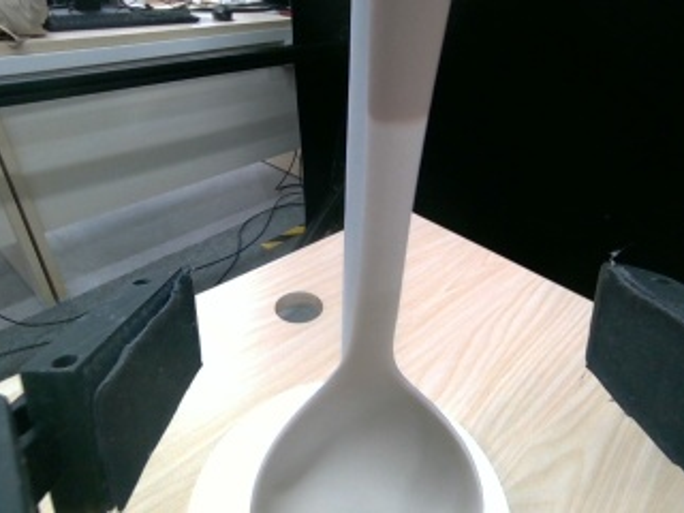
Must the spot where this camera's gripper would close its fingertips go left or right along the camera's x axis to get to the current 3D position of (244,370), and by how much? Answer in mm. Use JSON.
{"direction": "left", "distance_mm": 97}

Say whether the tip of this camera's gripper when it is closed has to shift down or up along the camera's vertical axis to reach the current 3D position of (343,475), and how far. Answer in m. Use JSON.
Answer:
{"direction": "down", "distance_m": 0.078}

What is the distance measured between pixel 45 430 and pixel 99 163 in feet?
5.037

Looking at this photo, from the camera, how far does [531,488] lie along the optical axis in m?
0.331

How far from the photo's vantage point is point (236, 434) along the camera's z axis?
34.6 centimetres

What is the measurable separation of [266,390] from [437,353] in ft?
0.527

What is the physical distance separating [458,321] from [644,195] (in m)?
0.884

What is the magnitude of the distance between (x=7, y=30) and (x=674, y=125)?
152.3 cm

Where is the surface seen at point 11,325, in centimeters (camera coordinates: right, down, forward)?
(-97.9, 20.6, 137.8)

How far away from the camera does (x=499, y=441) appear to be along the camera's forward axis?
0.362 meters

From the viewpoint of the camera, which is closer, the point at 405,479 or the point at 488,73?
the point at 405,479

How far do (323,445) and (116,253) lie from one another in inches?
68.71

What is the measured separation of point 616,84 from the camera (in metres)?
1.009

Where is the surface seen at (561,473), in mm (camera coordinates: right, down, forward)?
(163, 162, 341)

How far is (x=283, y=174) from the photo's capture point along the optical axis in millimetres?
2349

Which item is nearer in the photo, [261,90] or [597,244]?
[597,244]

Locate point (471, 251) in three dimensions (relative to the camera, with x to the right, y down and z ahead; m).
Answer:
(0.163, -0.007, 0.584)

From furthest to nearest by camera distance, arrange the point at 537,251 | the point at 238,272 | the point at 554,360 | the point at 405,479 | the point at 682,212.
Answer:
the point at 238,272 → the point at 537,251 → the point at 682,212 → the point at 554,360 → the point at 405,479

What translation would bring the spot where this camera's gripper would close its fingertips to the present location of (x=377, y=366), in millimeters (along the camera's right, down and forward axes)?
(1, 31, 49)

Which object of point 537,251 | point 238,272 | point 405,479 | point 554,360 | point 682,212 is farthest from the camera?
point 238,272

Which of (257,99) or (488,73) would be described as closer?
(488,73)

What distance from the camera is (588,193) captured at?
115.6cm

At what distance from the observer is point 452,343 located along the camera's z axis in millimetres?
447

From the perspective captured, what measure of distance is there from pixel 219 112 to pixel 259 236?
51.2 cm

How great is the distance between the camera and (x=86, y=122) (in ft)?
4.343

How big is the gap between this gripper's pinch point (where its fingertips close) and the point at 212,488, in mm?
268

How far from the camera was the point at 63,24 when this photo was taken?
4.233ft
